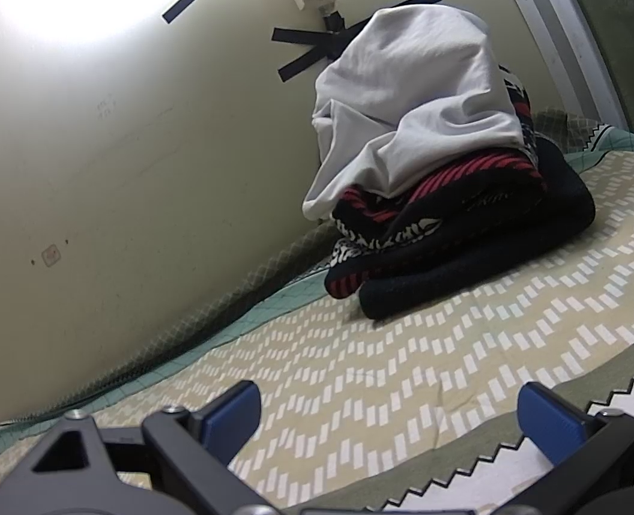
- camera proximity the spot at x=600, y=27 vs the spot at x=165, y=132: spot at x=600, y=27
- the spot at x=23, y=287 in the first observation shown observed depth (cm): 56.1
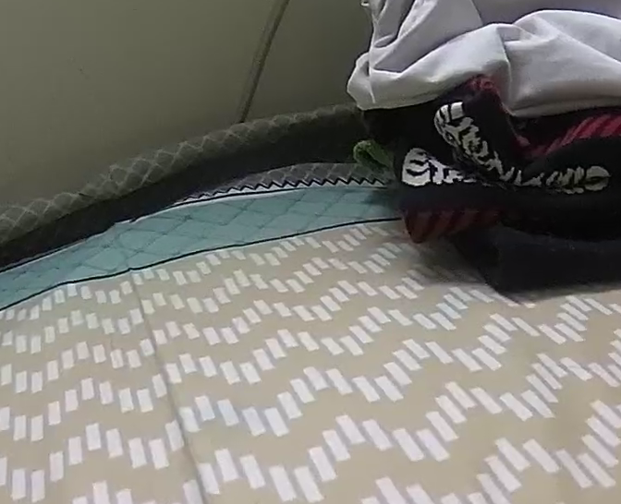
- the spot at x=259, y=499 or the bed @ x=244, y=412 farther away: bed @ x=244, y=412
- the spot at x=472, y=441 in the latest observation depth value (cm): 22.0
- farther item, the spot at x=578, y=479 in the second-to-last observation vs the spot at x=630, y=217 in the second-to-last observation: spot at x=630, y=217 in the second-to-last observation
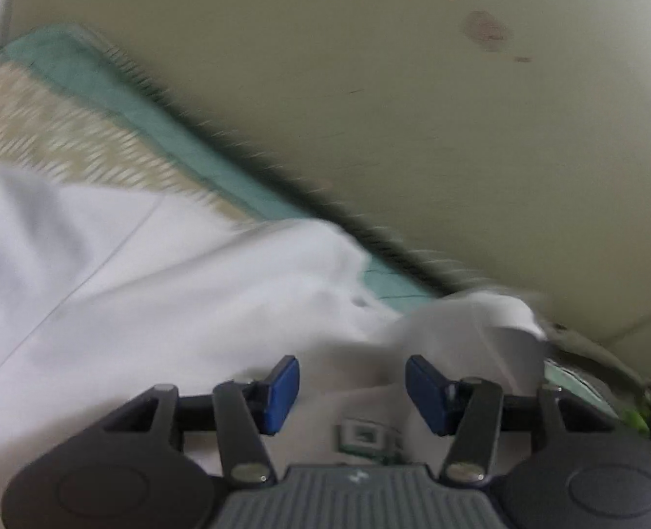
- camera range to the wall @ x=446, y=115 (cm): 29.4
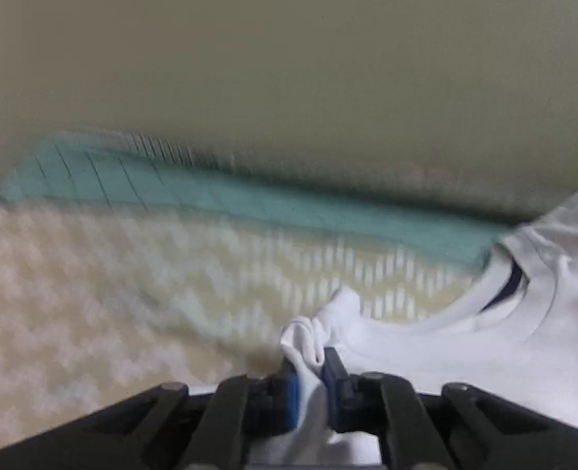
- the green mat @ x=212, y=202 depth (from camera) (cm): 32.5
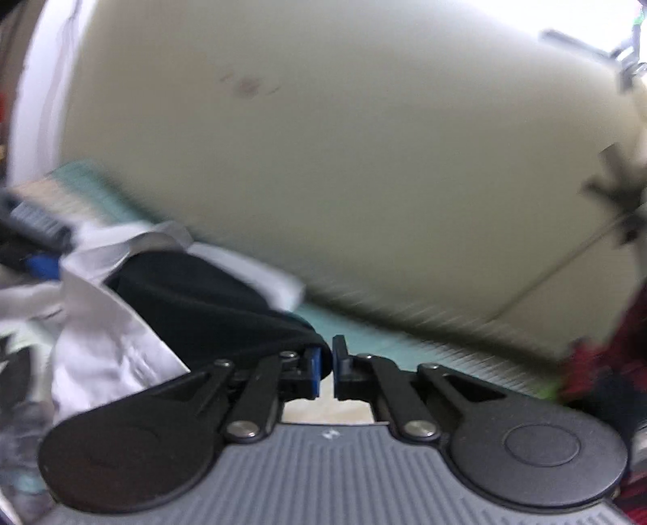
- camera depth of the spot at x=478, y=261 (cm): 30.7
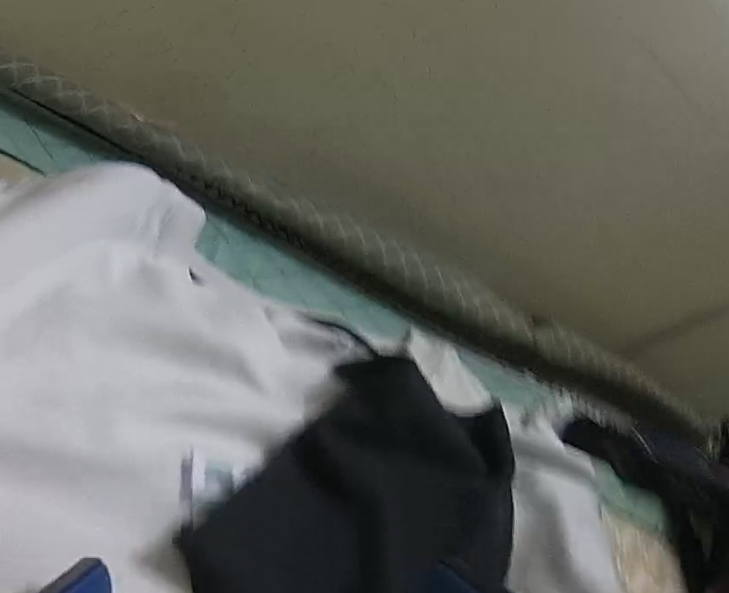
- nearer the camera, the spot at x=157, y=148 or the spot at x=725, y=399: spot at x=157, y=148
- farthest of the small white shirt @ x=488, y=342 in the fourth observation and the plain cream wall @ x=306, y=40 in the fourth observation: plain cream wall
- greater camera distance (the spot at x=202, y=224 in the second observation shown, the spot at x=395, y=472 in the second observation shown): spot at x=202, y=224 in the second observation shown
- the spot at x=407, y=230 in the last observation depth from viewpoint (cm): 45.3
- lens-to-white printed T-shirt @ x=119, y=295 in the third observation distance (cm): 15.4
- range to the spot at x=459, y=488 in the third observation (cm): 5.4
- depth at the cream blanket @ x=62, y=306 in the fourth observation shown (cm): 23.7
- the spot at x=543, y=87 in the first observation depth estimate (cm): 51.4
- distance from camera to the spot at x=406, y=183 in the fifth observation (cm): 30.1
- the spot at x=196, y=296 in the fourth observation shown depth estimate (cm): 24.8
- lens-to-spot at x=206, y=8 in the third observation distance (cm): 27.3
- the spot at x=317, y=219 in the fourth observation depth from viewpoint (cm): 31.1
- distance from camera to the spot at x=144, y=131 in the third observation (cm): 25.7
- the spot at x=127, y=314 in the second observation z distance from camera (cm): 33.7
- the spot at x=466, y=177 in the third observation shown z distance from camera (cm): 32.1
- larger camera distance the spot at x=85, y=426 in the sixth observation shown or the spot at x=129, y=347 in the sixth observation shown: spot at x=129, y=347 in the sixth observation shown
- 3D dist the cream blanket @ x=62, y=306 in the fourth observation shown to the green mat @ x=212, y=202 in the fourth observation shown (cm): 15.0
